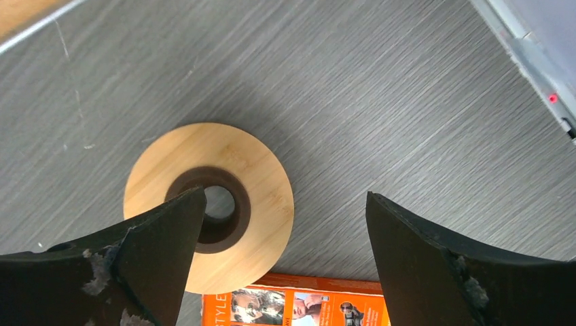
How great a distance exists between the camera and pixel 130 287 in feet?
0.264

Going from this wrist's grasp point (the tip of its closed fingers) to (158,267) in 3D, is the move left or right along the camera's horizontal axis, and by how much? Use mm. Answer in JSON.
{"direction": "left", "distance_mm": 41}

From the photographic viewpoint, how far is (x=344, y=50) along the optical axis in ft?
0.694

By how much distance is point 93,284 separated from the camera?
65 mm

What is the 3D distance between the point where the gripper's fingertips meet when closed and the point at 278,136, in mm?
82

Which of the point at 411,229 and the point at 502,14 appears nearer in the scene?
the point at 411,229

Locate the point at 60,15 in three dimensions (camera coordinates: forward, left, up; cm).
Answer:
(21.0, 16.6, 10.7)

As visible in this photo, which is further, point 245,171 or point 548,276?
point 245,171

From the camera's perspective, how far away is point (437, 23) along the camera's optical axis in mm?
208

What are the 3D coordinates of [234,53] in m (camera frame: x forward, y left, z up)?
(0.213, 0.040, 0.080)

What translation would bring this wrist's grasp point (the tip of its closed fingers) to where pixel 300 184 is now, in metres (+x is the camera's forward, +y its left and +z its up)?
(0.078, -0.011, 0.001)

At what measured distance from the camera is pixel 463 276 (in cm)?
6.6

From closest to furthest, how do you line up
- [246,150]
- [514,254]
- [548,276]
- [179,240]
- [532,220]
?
[548,276] < [514,254] < [179,240] < [246,150] < [532,220]

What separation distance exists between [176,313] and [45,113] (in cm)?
20.3

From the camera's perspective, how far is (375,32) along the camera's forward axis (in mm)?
209

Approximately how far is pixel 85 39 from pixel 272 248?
0.203 m

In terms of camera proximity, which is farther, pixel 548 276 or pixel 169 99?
pixel 169 99

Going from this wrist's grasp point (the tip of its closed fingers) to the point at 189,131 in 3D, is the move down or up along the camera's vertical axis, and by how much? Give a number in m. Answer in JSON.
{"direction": "up", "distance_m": 0.039}

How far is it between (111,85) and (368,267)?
24.5cm

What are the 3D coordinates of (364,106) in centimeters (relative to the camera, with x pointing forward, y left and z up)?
(21.8, -5.5, 4.2)

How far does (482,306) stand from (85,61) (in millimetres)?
268

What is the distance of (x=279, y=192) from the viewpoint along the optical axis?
20.4 cm

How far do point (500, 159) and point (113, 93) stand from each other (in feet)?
0.977

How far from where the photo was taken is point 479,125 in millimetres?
219

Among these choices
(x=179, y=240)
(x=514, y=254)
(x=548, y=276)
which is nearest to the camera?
(x=548, y=276)

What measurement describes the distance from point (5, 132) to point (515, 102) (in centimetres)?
38.9

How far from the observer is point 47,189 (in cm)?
23.2
